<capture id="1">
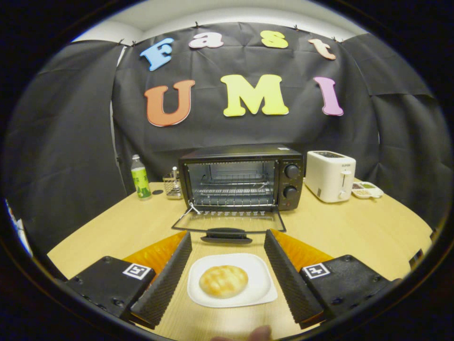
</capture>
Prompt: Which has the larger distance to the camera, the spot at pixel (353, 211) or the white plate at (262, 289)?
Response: The spot at pixel (353, 211)

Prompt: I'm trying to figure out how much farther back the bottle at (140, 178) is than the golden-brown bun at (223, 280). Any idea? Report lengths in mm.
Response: 382 millimeters

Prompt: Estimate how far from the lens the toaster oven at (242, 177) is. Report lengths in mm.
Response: 608 millimeters

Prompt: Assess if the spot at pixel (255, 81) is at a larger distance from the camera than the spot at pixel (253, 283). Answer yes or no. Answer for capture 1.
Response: Yes

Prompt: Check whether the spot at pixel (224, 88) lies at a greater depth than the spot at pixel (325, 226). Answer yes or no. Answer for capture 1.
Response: Yes

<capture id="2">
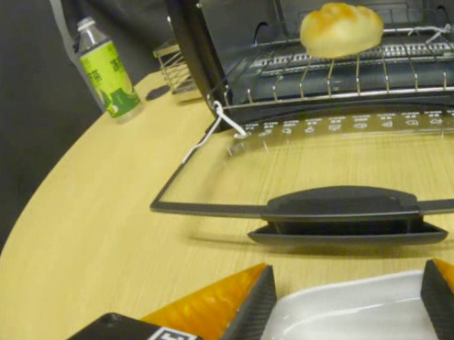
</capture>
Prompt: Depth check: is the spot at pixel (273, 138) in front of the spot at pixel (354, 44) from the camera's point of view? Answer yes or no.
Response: No

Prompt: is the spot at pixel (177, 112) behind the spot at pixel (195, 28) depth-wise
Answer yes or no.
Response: Yes

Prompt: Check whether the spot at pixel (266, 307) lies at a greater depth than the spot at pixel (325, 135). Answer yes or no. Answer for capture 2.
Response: No

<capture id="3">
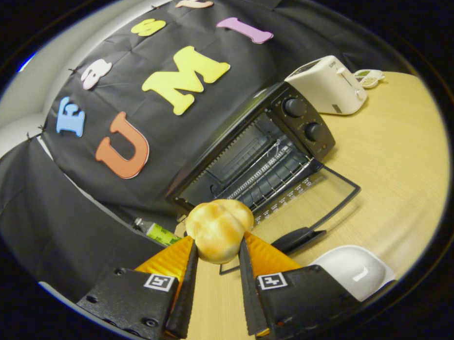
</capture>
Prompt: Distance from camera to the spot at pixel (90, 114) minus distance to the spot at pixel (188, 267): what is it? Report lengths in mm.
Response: 522 millimeters

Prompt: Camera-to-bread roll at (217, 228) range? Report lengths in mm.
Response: 123 millimeters

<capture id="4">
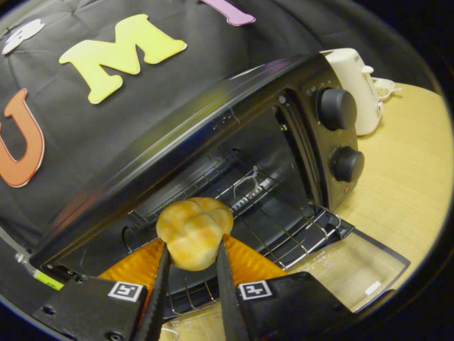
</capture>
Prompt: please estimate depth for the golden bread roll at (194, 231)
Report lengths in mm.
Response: 123 millimeters

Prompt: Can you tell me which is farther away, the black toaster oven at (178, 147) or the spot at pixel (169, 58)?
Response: The spot at pixel (169, 58)

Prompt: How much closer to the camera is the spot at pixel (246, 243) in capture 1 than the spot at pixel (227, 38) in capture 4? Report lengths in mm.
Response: 160 millimeters

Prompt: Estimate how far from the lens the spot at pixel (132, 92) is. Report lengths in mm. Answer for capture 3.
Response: 597 millimeters

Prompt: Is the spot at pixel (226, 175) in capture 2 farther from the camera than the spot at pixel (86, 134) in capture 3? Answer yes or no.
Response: No

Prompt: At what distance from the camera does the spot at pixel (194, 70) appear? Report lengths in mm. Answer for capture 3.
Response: 566 millimeters

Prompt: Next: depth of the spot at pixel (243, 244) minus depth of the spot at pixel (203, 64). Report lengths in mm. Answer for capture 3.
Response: -440 millimeters

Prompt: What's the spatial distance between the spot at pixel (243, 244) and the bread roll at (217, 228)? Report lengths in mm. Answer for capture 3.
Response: 26 millimeters

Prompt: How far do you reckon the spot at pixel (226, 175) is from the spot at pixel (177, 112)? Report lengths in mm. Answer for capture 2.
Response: 207 millimeters

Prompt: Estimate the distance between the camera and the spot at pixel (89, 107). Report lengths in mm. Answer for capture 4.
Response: 347 millimeters

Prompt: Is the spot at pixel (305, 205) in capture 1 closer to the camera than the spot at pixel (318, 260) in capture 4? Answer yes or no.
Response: No

